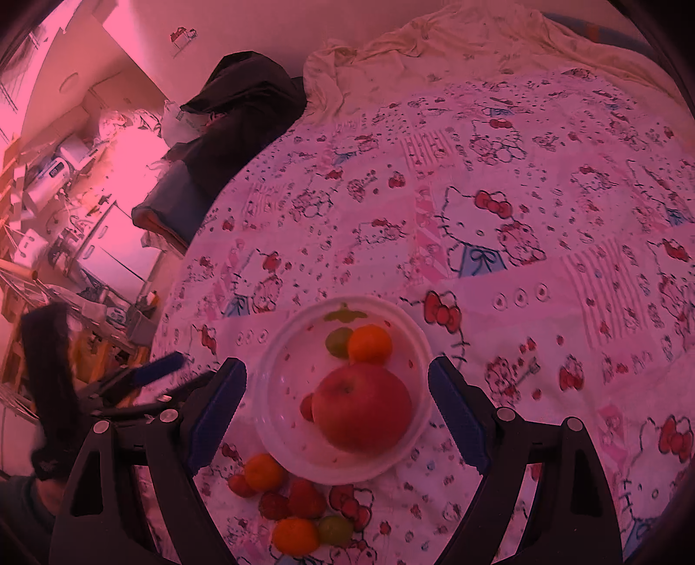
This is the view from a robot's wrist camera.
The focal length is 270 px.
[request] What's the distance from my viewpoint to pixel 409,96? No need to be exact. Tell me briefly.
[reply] Approximately 0.57 m.
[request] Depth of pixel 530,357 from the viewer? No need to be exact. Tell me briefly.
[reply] Close to 0.18 m.
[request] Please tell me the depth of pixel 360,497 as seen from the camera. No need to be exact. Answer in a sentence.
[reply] The camera is 0.19 m from pixel 360,497.
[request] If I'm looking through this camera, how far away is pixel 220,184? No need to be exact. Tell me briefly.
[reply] 0.61 m.
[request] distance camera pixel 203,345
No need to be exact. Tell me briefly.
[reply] About 0.37 m from the camera.
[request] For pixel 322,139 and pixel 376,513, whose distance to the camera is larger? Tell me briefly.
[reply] Looks like pixel 322,139.
